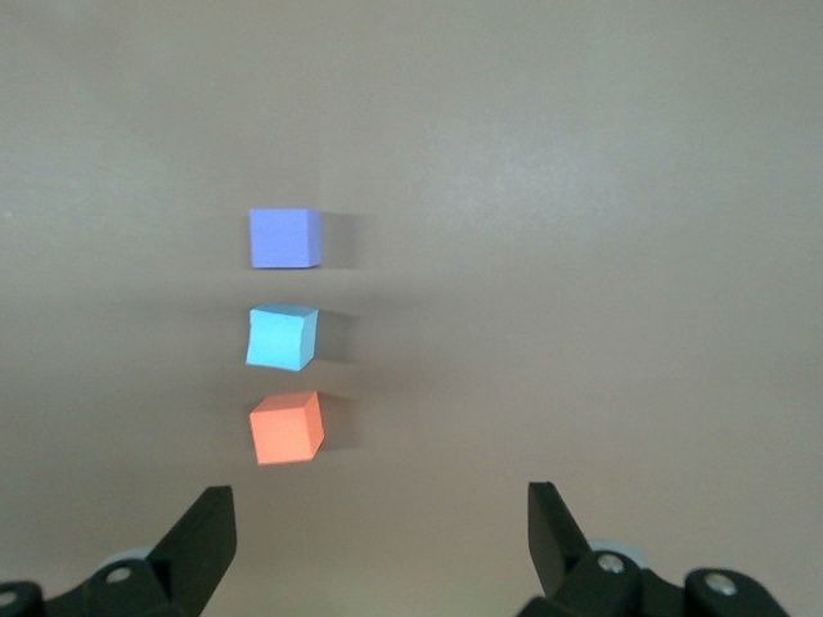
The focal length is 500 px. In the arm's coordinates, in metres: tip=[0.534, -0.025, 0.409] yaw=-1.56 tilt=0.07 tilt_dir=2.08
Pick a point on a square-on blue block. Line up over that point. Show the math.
Square-on blue block: pixel (284, 328)
Spot straight below the gripper: (425, 307)
Offset right in the image ≈ -0.146 m
Offset up in the image ≈ -0.012 m
Image right, in the arm's axes = (cos(yaw), sin(yaw)) = (cos(-1.56), sin(-1.56)) = (0.011, -1.000)
Image up, in the arm's axes = (-sin(yaw), cos(yaw)) = (1.000, 0.011)
Move = offset right × image right + offset up × image up = -0.146 × (0.011, -1.000) + (-0.012) × (1.000, 0.011) = (-0.014, 0.146) m
Goal = tip + move = (0.534, -0.025) + (-0.014, 0.146) = (0.520, 0.121) m
Length of the move = √((-0.014)² + 0.146²) = 0.147 m
Lined up to begin with (within 0.02 m)? 0.147 ≥ 0.02, so no
